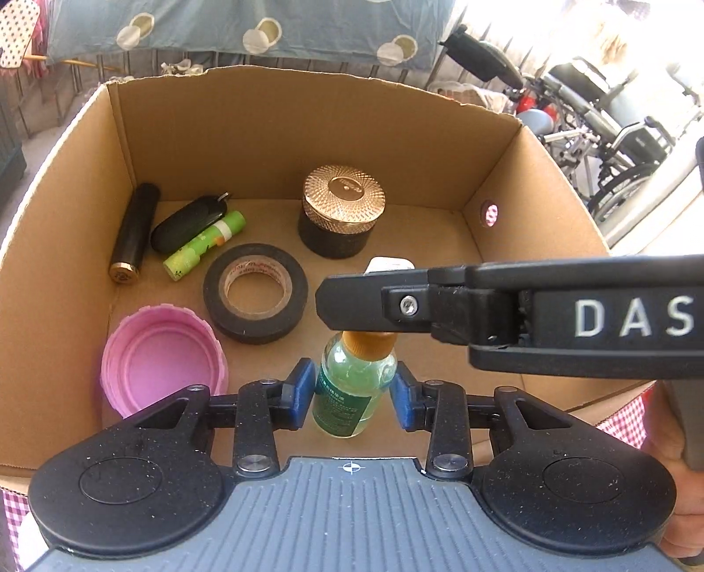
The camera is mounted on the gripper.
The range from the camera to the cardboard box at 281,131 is 197 mm.
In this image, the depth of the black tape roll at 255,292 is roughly 201 mm.
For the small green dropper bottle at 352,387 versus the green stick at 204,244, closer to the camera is the small green dropper bottle.
